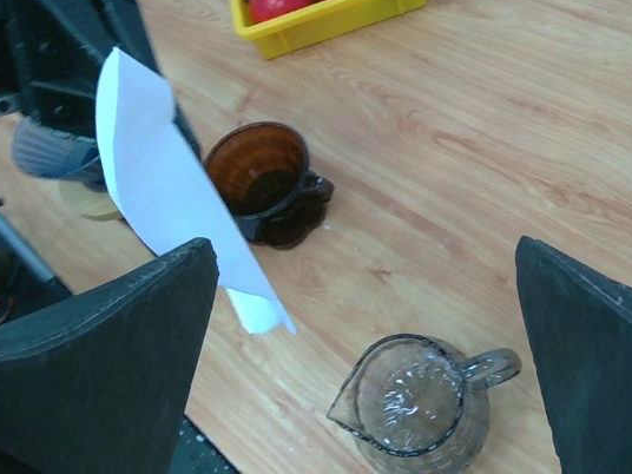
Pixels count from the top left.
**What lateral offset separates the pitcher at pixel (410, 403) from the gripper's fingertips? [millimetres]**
right 35 mm

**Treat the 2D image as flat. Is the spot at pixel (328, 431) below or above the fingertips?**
below

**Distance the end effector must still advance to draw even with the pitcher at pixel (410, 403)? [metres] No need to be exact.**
approximately 0.02 m

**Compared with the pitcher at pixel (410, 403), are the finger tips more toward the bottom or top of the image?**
top

